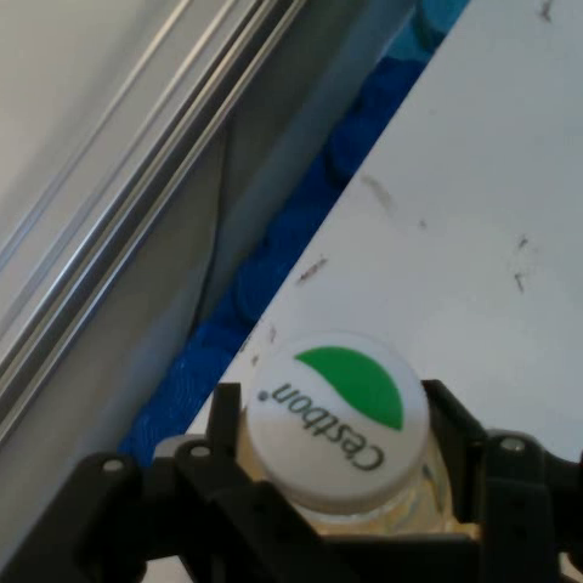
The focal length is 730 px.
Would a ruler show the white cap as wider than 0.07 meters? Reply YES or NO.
NO.
